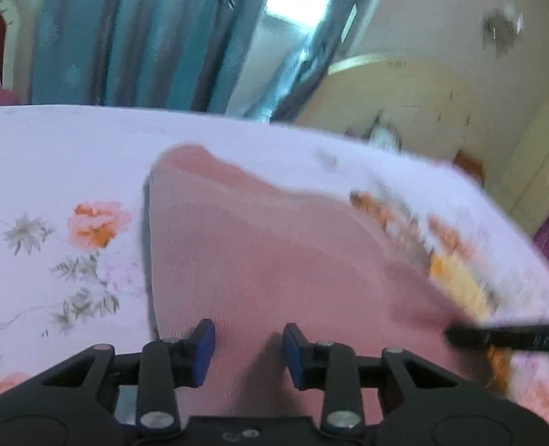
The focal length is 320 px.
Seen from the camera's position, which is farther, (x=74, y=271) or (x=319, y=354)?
(x=74, y=271)

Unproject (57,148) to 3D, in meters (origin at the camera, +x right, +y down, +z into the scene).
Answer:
(-0.243, -0.092, 0.288)

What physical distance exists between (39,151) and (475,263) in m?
0.637

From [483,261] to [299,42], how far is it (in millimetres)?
1161

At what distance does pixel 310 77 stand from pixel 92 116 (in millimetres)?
1056

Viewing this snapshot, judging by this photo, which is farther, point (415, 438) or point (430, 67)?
point (430, 67)

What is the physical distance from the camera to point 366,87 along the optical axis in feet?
4.588

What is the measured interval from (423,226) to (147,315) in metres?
0.430

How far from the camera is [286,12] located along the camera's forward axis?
1110 millimetres

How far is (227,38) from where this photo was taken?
104.3 centimetres

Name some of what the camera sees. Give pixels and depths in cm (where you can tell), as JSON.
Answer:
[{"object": "flowered bedsheet", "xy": [25, 170], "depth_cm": 24.1}, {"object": "small pink ribbed garment", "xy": [241, 246]}, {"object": "cream cabinet", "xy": [406, 93], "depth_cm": 147.4}]

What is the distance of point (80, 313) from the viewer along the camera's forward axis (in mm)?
164

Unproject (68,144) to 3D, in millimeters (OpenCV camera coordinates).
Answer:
(-235, -98, 301)

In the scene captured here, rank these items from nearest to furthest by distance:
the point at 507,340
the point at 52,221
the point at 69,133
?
the point at 507,340 < the point at 52,221 < the point at 69,133

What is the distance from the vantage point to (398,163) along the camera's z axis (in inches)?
26.02

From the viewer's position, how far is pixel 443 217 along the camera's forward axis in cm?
52.9

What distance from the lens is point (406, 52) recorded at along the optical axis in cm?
135.0

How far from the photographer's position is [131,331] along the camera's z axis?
0.170 m
